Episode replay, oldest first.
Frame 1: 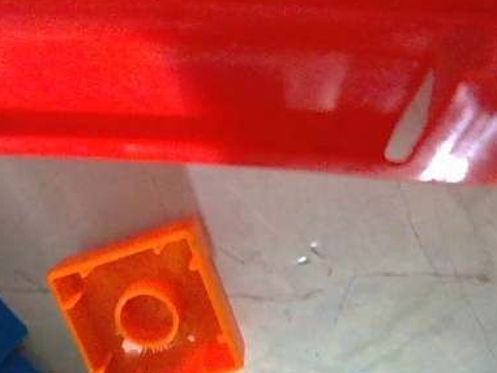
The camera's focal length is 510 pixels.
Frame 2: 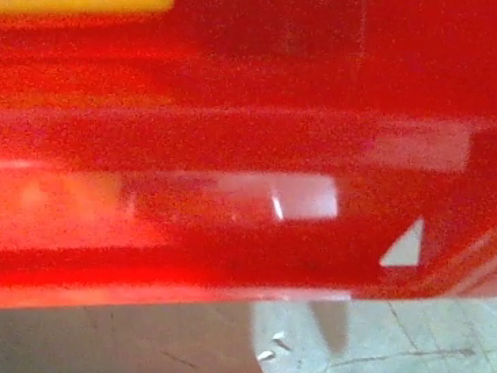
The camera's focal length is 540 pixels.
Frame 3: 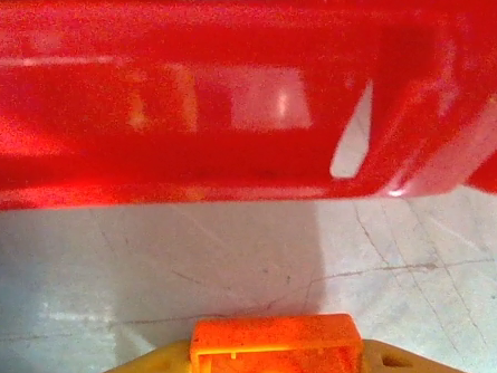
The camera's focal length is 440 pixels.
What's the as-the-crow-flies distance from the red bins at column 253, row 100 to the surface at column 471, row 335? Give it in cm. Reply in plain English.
I'd say 8.7 centimeters.
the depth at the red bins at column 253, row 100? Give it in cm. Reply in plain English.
That's 4.2 centimeters.
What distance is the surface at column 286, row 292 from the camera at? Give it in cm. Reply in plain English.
9.3 centimeters, roughly.
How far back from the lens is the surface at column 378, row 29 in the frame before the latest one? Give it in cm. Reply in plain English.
That's 7.8 centimeters.
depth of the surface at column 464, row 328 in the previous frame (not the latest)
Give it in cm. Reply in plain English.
It's about 9.6 centimeters away.
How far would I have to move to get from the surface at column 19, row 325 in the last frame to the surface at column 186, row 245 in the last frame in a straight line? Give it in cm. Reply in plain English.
Roughly 3.8 centimeters in a straight line.
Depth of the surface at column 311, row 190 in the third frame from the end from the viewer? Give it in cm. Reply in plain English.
About 10.8 centimeters.
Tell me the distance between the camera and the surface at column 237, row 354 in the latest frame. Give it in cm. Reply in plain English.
The surface at column 237, row 354 in the latest frame sits about 8.4 centimeters away.
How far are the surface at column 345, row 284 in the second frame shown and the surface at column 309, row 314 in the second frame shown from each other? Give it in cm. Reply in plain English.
Around 4.1 centimeters.
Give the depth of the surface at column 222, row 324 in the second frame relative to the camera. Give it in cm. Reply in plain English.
It's roughly 9.0 centimeters from the lens.
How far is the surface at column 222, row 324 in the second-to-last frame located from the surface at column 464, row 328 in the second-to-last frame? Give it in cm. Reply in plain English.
About 4.4 centimeters.
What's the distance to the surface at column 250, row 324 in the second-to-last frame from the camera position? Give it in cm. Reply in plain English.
About 9.1 centimeters from the camera.
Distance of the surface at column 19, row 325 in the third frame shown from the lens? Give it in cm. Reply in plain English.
9.1 centimeters.
